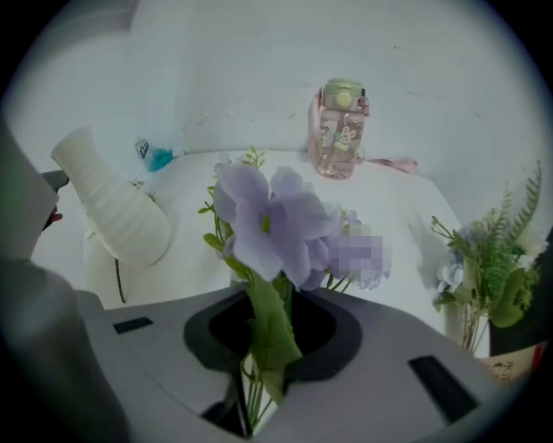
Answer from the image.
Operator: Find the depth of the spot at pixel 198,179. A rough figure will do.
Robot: 32 cm.
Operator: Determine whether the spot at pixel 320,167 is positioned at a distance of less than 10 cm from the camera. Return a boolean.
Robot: False
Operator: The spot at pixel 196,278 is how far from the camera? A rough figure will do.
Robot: 14 cm.
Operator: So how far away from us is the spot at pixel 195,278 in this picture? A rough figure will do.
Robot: 14 cm.
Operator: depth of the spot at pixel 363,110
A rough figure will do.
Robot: 15 cm.
